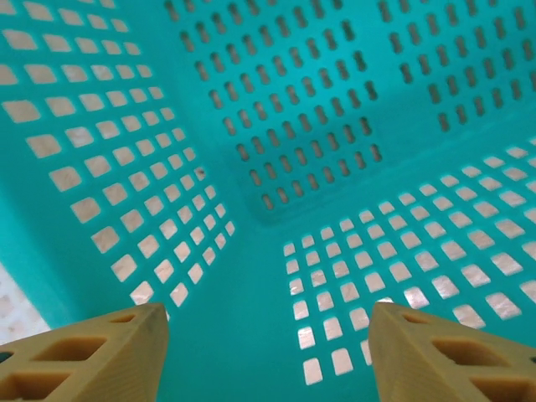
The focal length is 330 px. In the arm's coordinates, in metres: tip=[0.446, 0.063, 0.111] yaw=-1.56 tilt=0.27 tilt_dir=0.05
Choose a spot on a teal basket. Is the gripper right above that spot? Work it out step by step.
Teal basket: at (266, 167)
Where the gripper would land: (272, 211)
Offset right in the image ≈ -0.004 m
Offset up in the image ≈ 0.030 m
Image right, in the arm's axes = (cos(yaw), sin(yaw)) = (cos(-1.56), sin(-1.56)) = (0.011, -1.000)
Image up, in the arm's axes = (-sin(yaw), cos(yaw)) = (1.000, 0.011)
Move = offset right * image right + offset up * image up = -0.004 * (0.011, -1.000) + 0.030 * (1.000, 0.011) = (0.030, 0.004) m
Goal = tip + move = (0.446, 0.063) + (0.030, 0.004) = (0.476, 0.067) m
Distance to move = sqrt(0.030^2 + 0.004^2) = 0.030 m
Lined up (within 0.02 m)? 0.030 >= 0.02, so no
